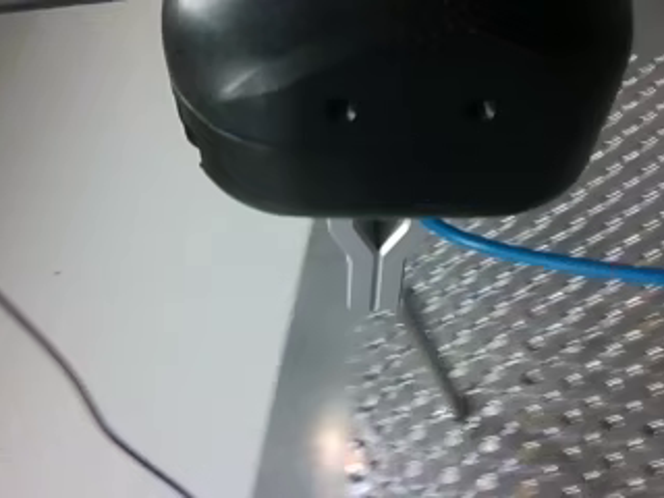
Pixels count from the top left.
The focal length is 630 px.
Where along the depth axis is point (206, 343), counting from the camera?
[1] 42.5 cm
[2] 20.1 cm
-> 1
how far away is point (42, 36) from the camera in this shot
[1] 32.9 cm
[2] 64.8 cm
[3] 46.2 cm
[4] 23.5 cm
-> 2
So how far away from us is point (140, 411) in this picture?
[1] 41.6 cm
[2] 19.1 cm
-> 1
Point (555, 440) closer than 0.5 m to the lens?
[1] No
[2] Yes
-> 2
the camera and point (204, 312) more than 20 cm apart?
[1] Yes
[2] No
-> 1
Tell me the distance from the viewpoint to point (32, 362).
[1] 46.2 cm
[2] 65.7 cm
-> 1
